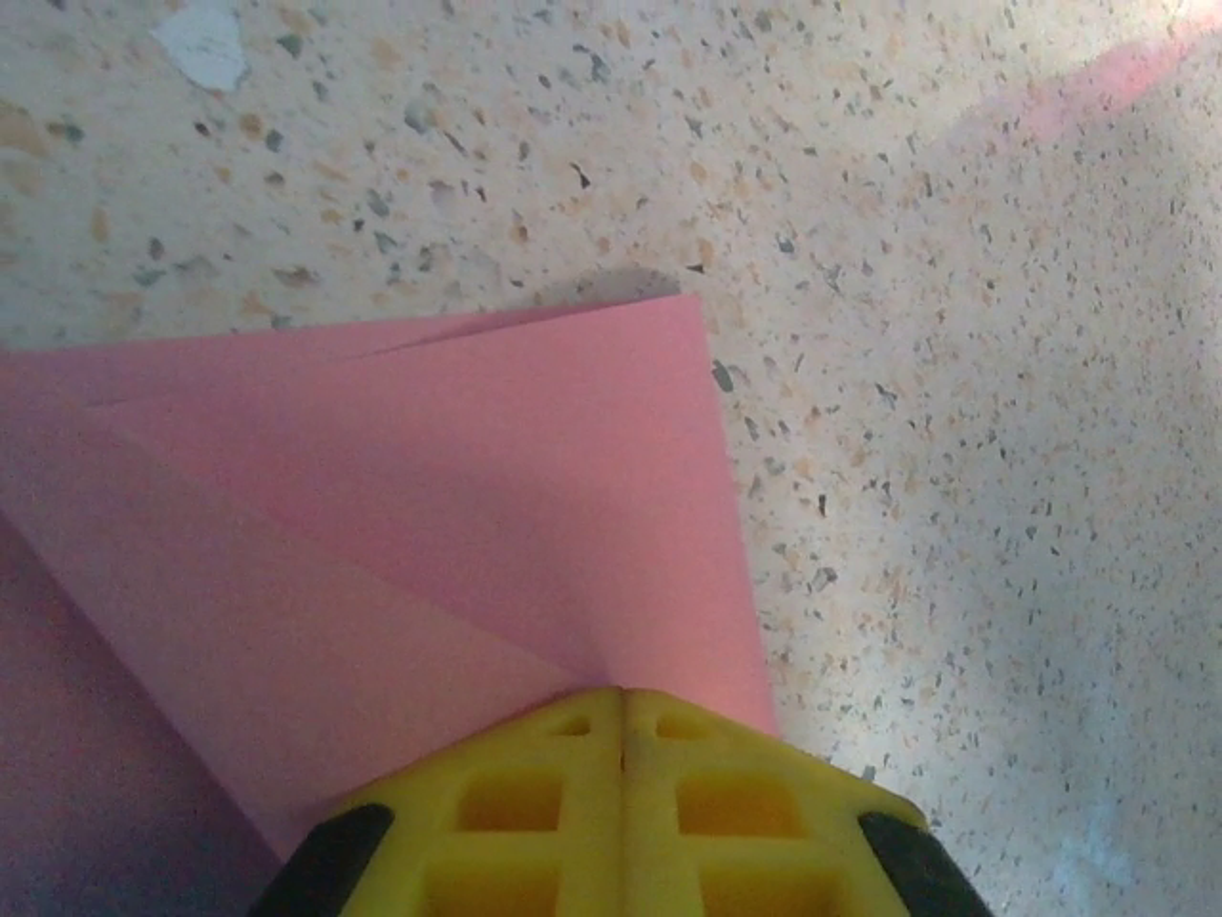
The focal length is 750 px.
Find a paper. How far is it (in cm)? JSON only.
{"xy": [354, 543], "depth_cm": 8.6}
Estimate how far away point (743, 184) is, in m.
0.113
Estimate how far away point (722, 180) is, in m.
0.110
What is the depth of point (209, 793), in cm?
7.5
